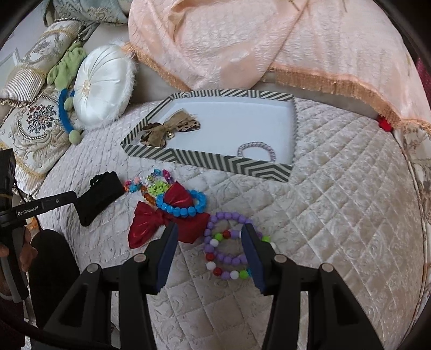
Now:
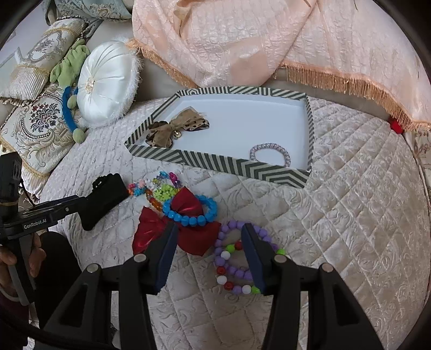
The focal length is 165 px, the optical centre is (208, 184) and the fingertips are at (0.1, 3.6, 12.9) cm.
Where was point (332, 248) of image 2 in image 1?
[317, 237]
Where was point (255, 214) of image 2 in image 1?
[241, 206]
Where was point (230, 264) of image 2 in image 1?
[218, 251]
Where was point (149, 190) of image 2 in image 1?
[143, 186]
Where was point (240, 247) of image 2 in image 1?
[228, 235]
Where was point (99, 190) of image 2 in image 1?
[96, 187]
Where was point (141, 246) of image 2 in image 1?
[136, 236]
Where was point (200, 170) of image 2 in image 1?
[191, 167]
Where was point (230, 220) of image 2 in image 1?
[219, 212]
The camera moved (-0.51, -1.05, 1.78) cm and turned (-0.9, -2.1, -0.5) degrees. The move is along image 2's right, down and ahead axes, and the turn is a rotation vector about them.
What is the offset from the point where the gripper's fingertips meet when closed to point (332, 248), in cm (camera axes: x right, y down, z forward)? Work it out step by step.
Same point in image 1: (317, 237)
Lens distortion: too large to triangulate
Depth ≈ 13.5 cm
Right of the camera ≈ 13.9 cm
Down from the camera ≈ 7.2 cm
Offset = (right, down, depth) - fingertips = (13.9, 7.2, 13.5) - (0.1, 3.6, 12.9) = (13.8, 3.6, 0.6) cm
Between the fingers? no
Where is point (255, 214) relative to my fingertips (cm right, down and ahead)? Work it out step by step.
Same point in image 1: (241, 206)
Lens distortion: too large to triangulate
Depth ≈ 18.8 cm
Right of the camera ≈ 5.6 cm
Down from the camera ≈ 3.6 cm
Offset = (right, down, depth) - fingertips = (5.6, 3.6, 18.8) - (0.1, 3.6, 12.9) = (5.5, 0.0, 5.9) cm
Between the fingers? no
